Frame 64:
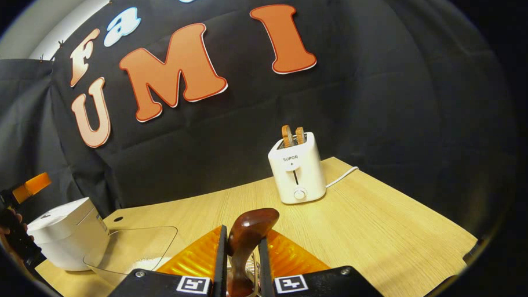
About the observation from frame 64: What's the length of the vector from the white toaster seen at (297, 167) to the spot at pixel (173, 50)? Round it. Taking depth into account, the white toaster seen at (297, 167) and the spot at pixel (173, 50) are 22 inches apart.
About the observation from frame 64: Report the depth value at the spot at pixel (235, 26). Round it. Seen from the camera, the spot at pixel (235, 26) lies at a depth of 19 inches.
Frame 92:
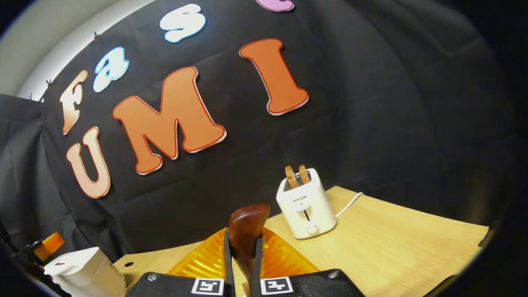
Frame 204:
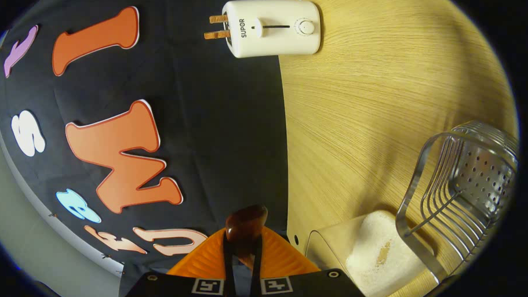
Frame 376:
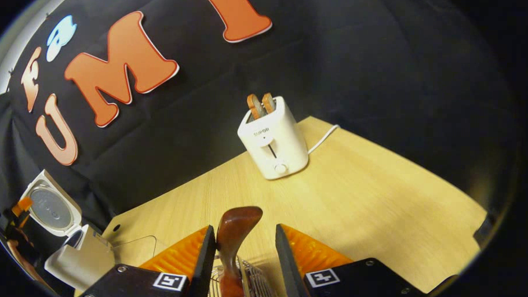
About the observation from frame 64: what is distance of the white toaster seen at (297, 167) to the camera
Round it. The range from the camera to the white toaster seen at (297, 167) is 16 inches.
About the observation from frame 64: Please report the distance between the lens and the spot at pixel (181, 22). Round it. The range from the camera to the spot at pixel (181, 22) is 18 inches.
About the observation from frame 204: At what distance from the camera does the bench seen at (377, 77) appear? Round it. The camera is separated from the bench seen at (377, 77) by 7 inches.
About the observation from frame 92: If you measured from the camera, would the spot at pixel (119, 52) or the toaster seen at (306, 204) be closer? Of the spot at pixel (119, 52) and the toaster seen at (306, 204), the shallower in depth is the toaster seen at (306, 204).
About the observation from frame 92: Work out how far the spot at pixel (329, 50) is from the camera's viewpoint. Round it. Measured from the camera, the spot at pixel (329, 50) is 23 inches away.
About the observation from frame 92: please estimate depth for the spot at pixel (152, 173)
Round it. The camera depth at the spot at pixel (152, 173) is 21 inches.
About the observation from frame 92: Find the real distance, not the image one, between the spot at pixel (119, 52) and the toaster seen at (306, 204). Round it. From the spot at pixel (119, 52) to the toaster seen at (306, 204) it is 38 inches.
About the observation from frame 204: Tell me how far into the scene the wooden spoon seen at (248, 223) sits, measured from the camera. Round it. The wooden spoon seen at (248, 223) lies at roughly 4 inches from the camera.
